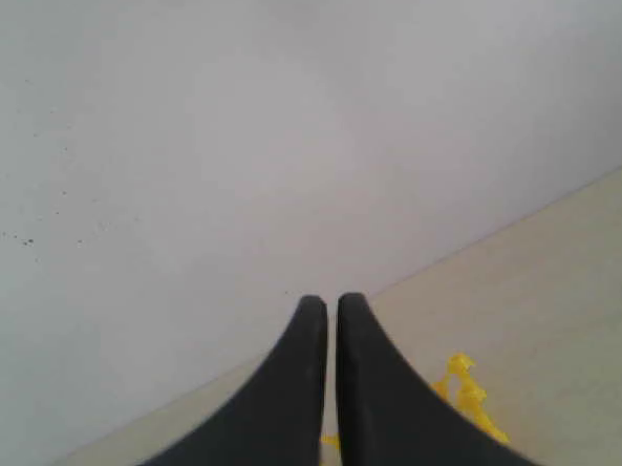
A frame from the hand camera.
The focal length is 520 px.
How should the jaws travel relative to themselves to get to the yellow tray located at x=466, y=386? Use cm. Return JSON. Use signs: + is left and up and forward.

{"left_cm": -10.2, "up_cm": -20.3, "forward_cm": 21.3}

